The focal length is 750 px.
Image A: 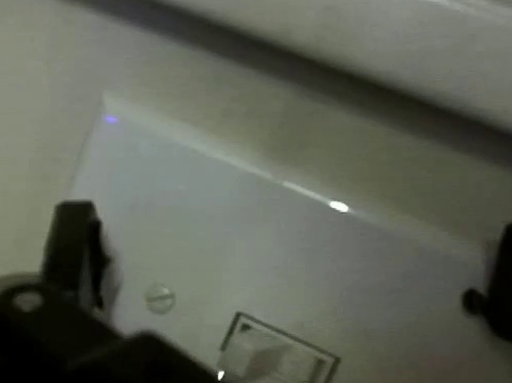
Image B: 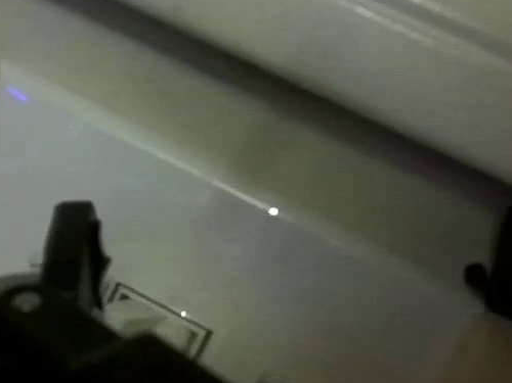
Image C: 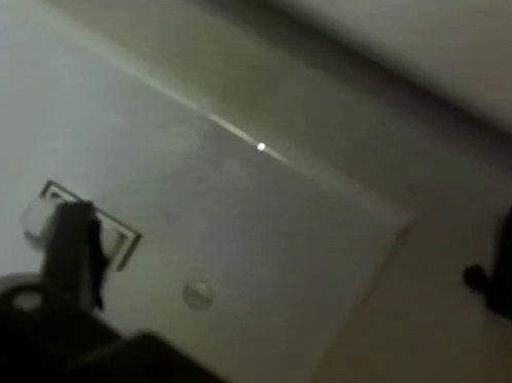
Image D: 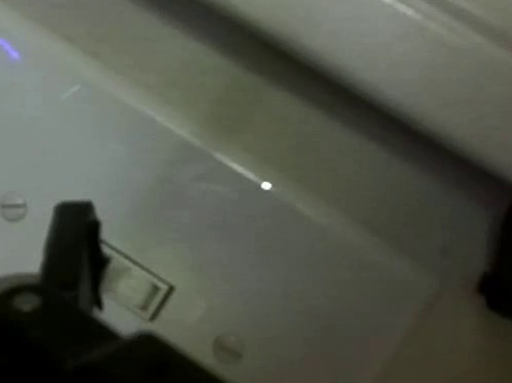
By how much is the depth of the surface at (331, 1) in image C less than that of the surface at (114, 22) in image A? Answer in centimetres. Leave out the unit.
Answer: 2.3
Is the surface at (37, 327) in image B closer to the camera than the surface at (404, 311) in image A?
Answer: Yes
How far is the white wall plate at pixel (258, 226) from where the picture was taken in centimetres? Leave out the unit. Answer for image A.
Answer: 17.4
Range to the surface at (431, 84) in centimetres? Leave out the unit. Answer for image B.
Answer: 15.7
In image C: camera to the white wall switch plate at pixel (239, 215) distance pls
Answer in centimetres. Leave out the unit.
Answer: 17.0
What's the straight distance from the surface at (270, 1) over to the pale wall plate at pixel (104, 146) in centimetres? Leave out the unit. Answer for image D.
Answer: 5.1
